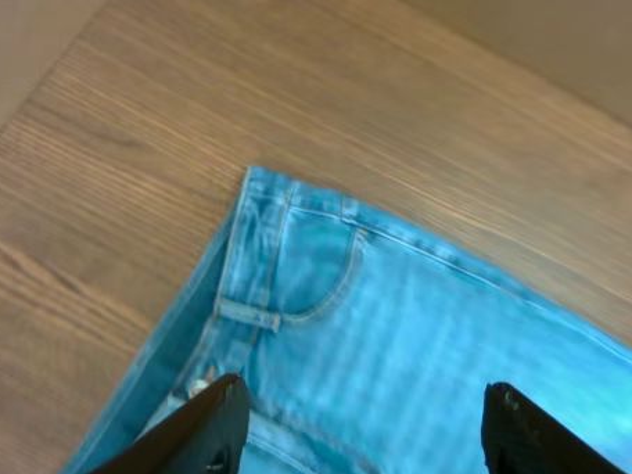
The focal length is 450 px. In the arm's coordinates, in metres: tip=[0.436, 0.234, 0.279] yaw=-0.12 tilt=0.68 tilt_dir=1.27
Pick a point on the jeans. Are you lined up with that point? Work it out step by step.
Jeans: pixel (369, 326)
Where the gripper would land if it went straight down: (317, 353)
Offset right in the image ~ 0.043 m
Offset up in the image ~ 0.022 m
Image right, in the arm's axes = (cos(yaw), sin(yaw)) = (cos(-0.12), sin(-0.12)) = (0.993, -0.120)
Image up, in the arm's axes = (-sin(yaw), cos(yaw)) = (0.120, 0.993)
Move = offset right * image right + offset up * image up = 0.043 * (0.993, -0.120) + 0.022 * (0.120, 0.993) = (0.045, 0.017) m
New position = tip + move = (0.436, 0.234) + (0.045, 0.017) = (0.481, 0.251) m
Distance to move = sqrt(0.045**2 + 0.017**2) = 0.048 m
Lined up (within 0.02 m)? 0.048 >= 0.02, so no
